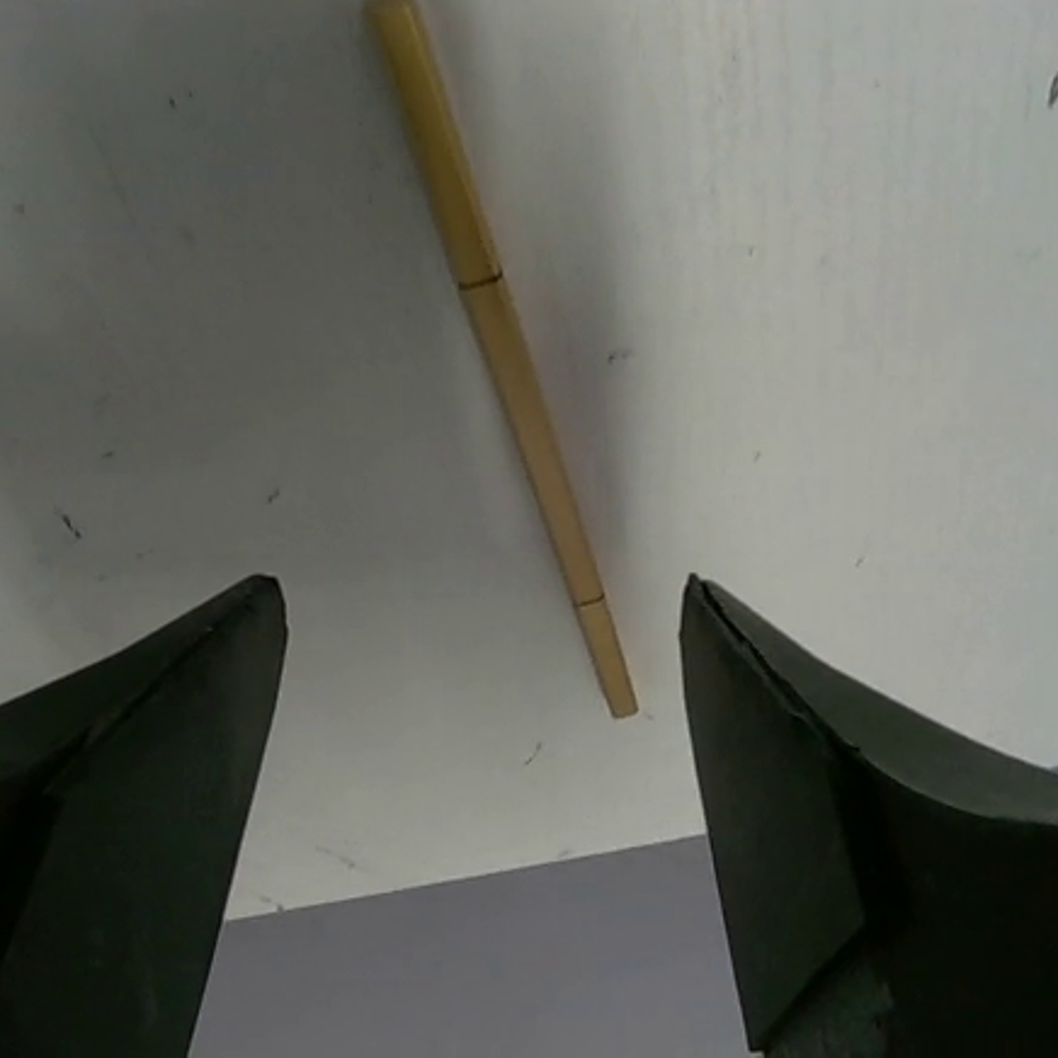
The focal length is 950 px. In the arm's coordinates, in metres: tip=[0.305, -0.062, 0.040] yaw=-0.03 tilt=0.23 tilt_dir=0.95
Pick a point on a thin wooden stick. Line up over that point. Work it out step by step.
Thin wooden stick: pixel (496, 343)
Going straight down, the gripper lands at: (464, 469)
Offset right in the image ≈ 0.005 m
Offset up in the image ≈ 0.028 m
Image right, in the arm's axes = (cos(yaw), sin(yaw)) = (cos(-0.03), sin(-0.03)) = (1.000, -0.030)
Image up, in the arm's axes = (-sin(yaw), cos(yaw)) = (0.030, 1.000)
Move = offset right × image right + offset up × image up = 0.005 × (1.000, -0.030) + 0.028 × (0.030, 1.000) = (0.006, 0.028) m
Goal = tip + move = (0.305, -0.062) + (0.006, 0.028) = (0.311, -0.034) m
Distance to move = √(0.006² + 0.028²) = 0.029 m
Lined up already (within 0.02 m)? 0.029 ≥ 0.02, so no
